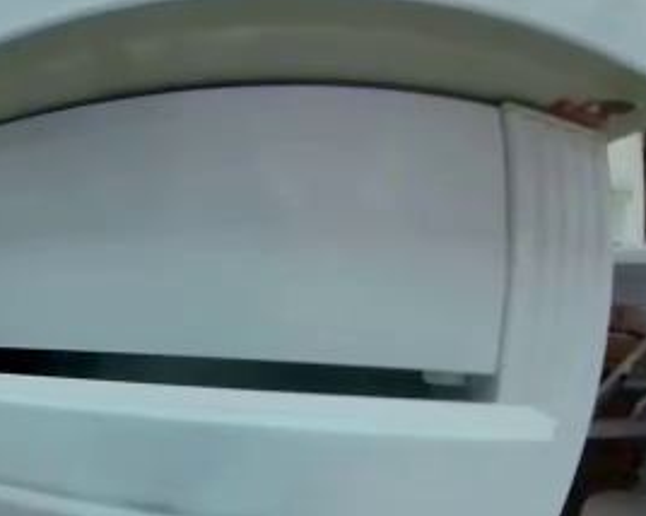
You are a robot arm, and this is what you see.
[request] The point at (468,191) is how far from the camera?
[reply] 0.126 m.
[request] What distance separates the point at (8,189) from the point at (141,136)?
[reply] 0.051 m.
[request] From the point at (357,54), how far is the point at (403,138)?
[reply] 0.028 m.
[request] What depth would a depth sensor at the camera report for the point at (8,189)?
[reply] 0.096 m.
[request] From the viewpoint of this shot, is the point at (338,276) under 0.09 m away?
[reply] No.
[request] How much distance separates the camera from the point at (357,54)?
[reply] 0.106 m.
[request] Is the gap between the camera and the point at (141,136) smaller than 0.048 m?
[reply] No.
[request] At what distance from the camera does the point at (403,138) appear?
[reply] 0.122 m.
